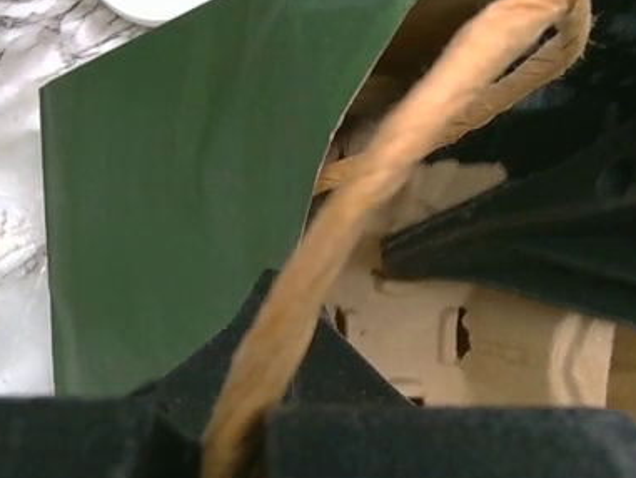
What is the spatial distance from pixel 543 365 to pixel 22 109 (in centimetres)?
32.0

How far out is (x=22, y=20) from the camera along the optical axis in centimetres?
38.0

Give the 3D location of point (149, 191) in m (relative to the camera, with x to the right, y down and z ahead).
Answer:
(-0.057, -0.016, 0.219)

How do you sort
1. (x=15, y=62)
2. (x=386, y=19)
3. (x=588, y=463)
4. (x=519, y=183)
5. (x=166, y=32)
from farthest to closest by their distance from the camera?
(x=15, y=62), (x=166, y=32), (x=519, y=183), (x=386, y=19), (x=588, y=463)

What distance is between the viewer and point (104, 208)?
0.247 m

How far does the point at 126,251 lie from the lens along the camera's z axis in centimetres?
23.3

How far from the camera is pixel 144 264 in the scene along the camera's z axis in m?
0.221

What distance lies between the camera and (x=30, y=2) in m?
0.382

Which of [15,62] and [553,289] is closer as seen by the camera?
[553,289]

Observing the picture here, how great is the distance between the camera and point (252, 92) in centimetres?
17.1

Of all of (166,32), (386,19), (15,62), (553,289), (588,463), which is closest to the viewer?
(588,463)

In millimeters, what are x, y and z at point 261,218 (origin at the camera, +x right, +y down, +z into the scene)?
(-14, -5, 162)

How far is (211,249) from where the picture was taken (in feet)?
0.612

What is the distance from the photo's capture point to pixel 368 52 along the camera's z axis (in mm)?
130

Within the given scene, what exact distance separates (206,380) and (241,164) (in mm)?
96

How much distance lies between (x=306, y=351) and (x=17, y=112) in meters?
0.343

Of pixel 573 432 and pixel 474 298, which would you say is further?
pixel 474 298

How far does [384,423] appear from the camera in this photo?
34 millimetres

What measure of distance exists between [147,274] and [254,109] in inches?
3.09

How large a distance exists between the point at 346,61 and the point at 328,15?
1.8 centimetres

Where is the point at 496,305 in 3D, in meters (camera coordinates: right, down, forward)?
(0.059, 0.021, 0.216)

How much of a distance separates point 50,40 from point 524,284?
1.057ft
